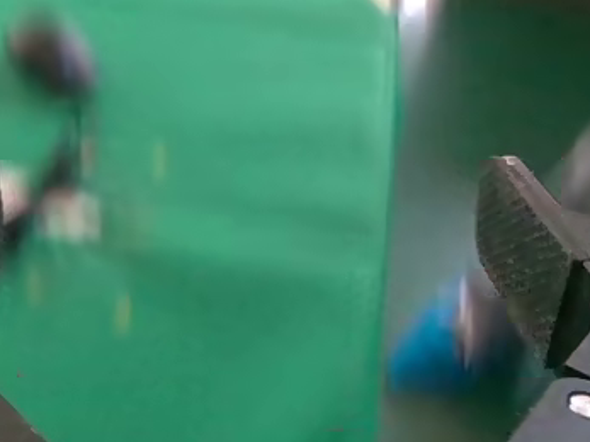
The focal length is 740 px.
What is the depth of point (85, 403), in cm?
47.3
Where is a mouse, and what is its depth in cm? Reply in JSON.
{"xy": [51, 55], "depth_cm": 65.9}
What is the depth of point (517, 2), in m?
2.053
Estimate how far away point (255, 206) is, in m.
0.584
